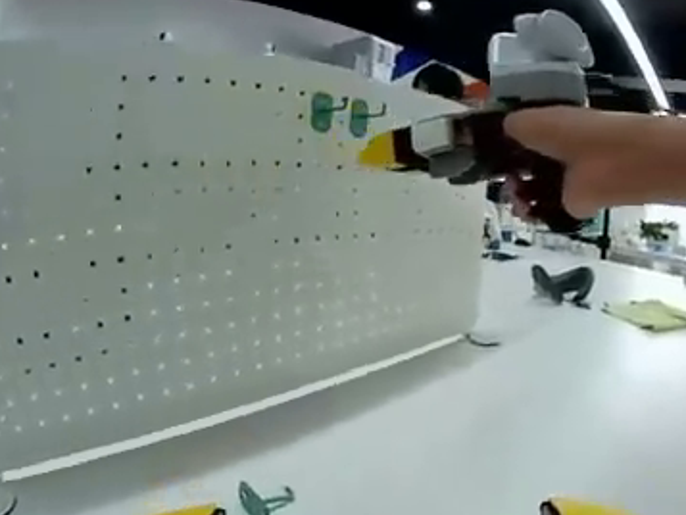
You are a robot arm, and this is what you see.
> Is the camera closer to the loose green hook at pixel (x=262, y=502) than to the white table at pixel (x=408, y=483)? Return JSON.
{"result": true}
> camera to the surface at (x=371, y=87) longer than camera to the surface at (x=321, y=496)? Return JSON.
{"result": true}
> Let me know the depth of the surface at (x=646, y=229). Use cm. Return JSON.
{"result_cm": 311.1}
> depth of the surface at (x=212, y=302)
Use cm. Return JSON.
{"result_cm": 36.9}
